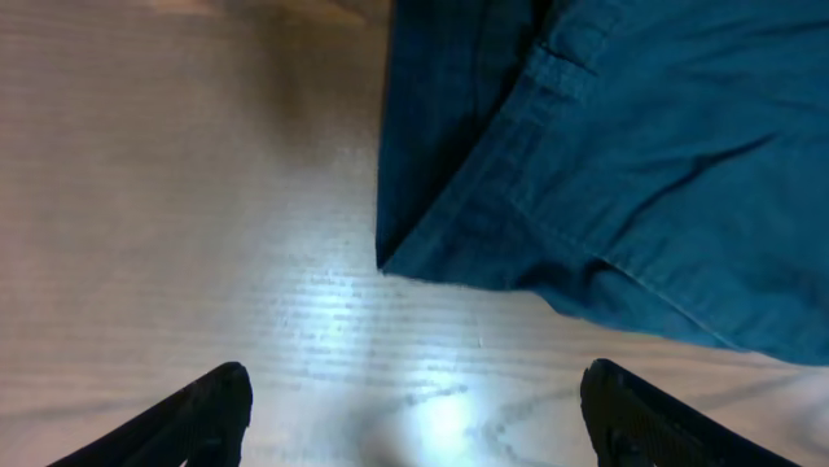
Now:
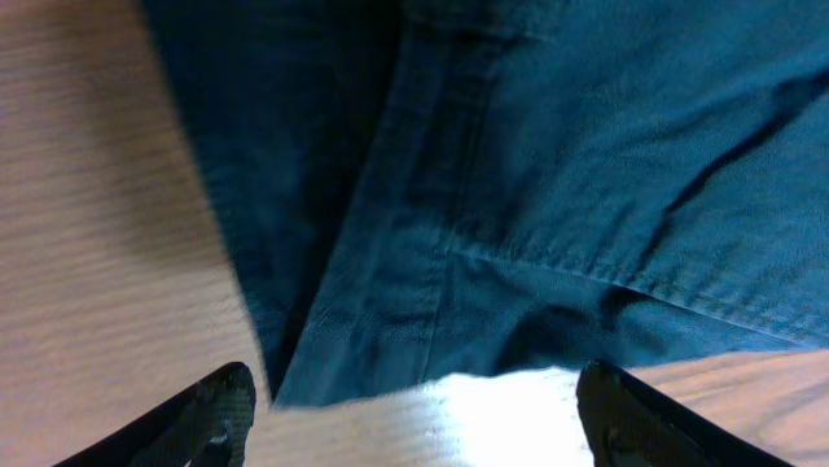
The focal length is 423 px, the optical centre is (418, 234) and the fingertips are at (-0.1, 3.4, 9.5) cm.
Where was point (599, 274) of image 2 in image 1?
[586, 244]
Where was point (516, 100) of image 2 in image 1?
[560, 130]
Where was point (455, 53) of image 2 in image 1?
[538, 95]
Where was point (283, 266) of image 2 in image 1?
[405, 194]
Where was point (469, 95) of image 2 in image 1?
[539, 118]
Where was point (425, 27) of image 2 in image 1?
[529, 79]
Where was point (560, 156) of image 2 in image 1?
[577, 167]
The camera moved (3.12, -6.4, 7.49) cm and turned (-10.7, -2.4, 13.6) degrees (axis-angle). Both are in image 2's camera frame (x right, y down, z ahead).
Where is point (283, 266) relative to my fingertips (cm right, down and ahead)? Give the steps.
Same point in image 1: (405, 194)
Lens distortion: small
With the camera's turn undone = (405, 194) rotated by (10.7, 2.4, -13.6) degrees = (404, 115)
Disparity in y = 115 - 266 = -151 px
Pixels from centre = 115 - 234 = -119 px
Depth = (focal length * move down - pixels from centre * move ahead) / disparity = (423 * (-6.4) - (-119) * 7.49) / (-151) = (-2707.2 - (-891.31)) / (-151) = -1815.89 / (-151) = 12.0 cm
Right of the camera = (x - centre x) * depth / focal length = (283 - 418) * 12.0 / 423 = -3.8 cm
Down from the camera = (y - centre y) * depth / focal length = (266 - 234) * 12.0 / 423 = 0.9 cm
From the fingertips = (right, down, depth) - fingertips = (-3.8, 0.9, 12.0) - (-0.1, 3.4, 9.5) = (-3.7, -2.5, 2.5) cm
Would closing now pinch that exact spot? no
